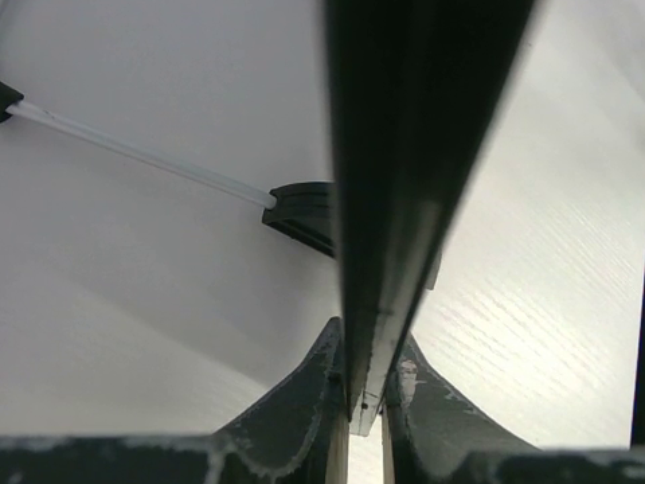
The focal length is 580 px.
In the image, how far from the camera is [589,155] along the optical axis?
0.353 metres

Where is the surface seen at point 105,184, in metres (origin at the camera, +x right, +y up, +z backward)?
(-0.065, 0.017, -0.182)

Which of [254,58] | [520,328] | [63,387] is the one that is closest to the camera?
[63,387]

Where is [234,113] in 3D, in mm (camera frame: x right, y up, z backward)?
(-31, 47, -214)

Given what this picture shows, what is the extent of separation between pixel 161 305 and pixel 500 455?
0.529 feet

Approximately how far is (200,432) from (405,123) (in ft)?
0.519

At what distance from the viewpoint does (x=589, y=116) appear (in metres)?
0.365

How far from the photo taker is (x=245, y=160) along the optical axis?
0.695 ft

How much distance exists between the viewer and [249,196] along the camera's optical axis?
0.208m

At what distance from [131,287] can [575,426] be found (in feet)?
0.740

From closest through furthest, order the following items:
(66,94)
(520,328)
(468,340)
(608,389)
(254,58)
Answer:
(66,94) < (254,58) < (468,340) < (520,328) < (608,389)

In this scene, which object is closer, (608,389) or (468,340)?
(468,340)

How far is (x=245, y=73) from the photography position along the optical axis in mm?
221

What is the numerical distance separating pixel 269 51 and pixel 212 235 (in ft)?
0.265

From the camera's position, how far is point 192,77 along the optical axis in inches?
8.19

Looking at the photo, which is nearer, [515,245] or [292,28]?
[292,28]

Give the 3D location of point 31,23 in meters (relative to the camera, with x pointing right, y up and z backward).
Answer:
(-0.087, 0.066, -0.182)

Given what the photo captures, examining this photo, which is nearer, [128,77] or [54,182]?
[54,182]

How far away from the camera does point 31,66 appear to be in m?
0.179

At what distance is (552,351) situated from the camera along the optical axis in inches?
11.18

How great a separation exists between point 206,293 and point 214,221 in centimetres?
2.5

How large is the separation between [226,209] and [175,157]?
0.077ft

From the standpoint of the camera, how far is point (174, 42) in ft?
0.681
